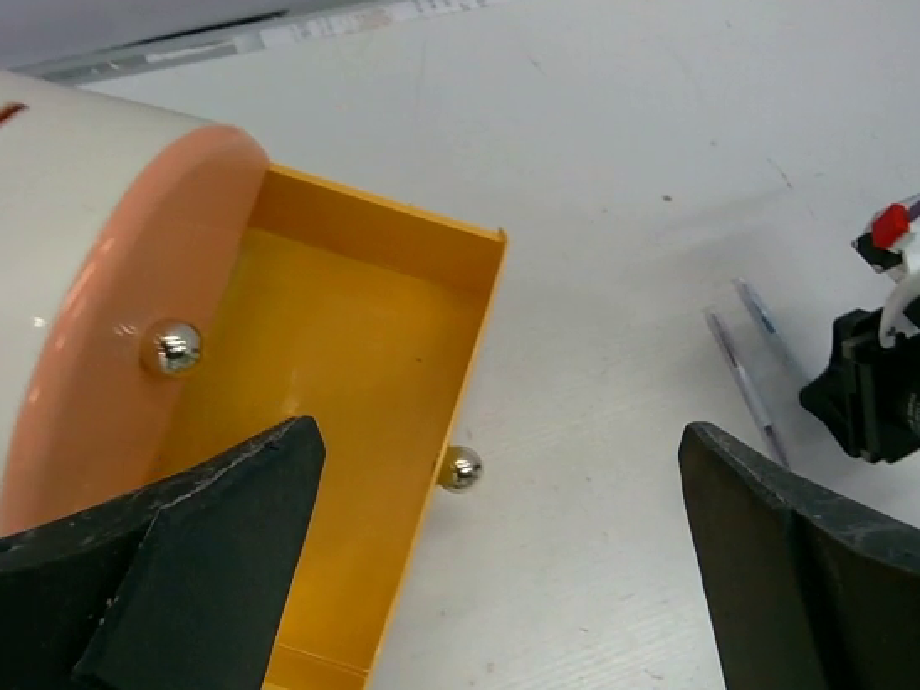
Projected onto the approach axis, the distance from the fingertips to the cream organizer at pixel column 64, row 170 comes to eleven centimetres.
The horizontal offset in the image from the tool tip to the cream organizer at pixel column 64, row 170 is fifteen centimetres left.
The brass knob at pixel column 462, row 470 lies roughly seventeen centimetres from the fingertips.
